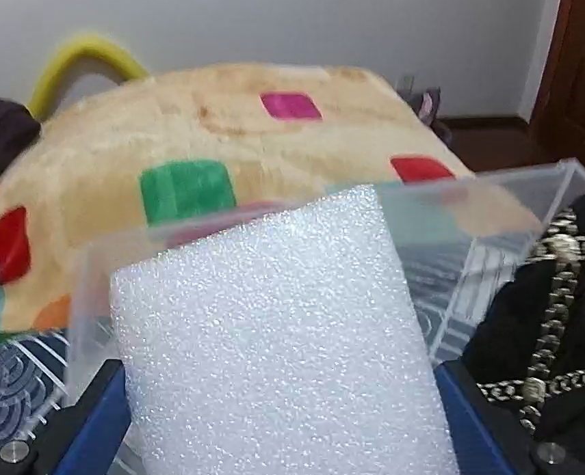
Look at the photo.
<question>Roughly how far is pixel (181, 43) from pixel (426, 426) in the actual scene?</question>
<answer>Looks like 144.1 cm.</answer>
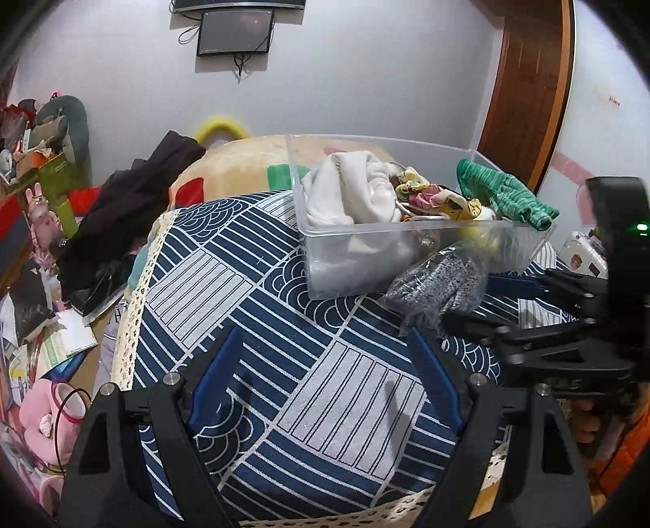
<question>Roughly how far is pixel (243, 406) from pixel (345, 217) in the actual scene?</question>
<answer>Looks like 13.6 cm.</answer>
